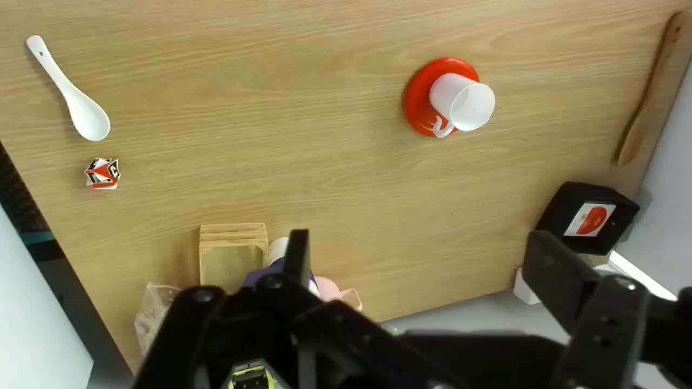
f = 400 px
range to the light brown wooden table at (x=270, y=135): 64 cm
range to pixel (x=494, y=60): 67 cm
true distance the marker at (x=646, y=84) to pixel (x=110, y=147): marker not found
